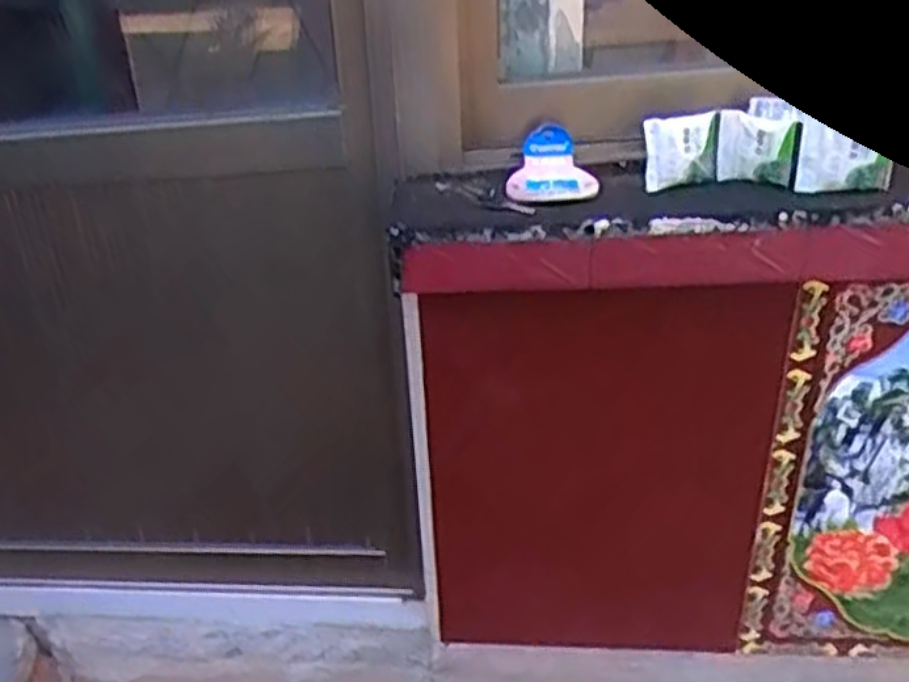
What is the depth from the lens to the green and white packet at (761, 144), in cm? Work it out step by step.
Opposite edges: (716, 147), (795, 147)
True size across the view ≈ 7.4 cm
Size in the image = 795 - 716 = 79 px
Focal length ≈ 880 px
Depth = focal length · true size / size in the image = 880 · 7.4 / 79 = 82.4 cm
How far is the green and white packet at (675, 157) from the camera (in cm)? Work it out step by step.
Opposite edges: (680, 115), (680, 186)
True size across the view ≈ 6.8 cm
Size in the image = 186 - 115 = 71 px
Depth = focal length · true size / size in the image = 880 · 6.8 / 71 = 84.3 cm
